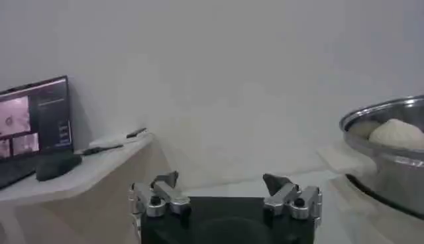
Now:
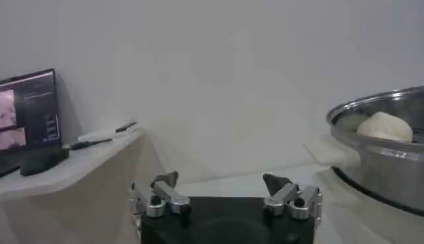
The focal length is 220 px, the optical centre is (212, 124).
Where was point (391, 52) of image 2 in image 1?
[402, 57]
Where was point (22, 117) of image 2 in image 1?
[36, 122]
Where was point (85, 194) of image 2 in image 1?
[95, 199]
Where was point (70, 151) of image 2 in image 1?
[82, 157]
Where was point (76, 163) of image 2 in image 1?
[88, 169]
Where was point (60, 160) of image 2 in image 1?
[73, 166]
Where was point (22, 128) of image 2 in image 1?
[36, 134]
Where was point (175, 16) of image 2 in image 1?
[185, 24]
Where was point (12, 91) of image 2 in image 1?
[27, 97]
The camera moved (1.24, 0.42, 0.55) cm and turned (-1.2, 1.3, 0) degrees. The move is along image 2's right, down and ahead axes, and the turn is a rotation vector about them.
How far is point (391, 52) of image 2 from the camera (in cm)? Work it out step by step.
Match in image 1: (402, 57)
Lens distortion: small
Without the rotation = (402, 57) rotated by (1.2, -1.3, 0) degrees = (395, 53)
Disparity in x = 395 − 391 = 4 px, too small to triangulate
Depth by eye ≈ 57.8 cm
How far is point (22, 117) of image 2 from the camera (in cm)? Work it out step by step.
Match in image 1: (36, 122)
Lens distortion: small
Without the rotation = (36, 122) rotated by (1.2, -1.3, 0) degrees = (28, 117)
Disparity in x = 28 − 22 = 6 px, too small to triangulate
Depth by eye ≈ 70.4 cm
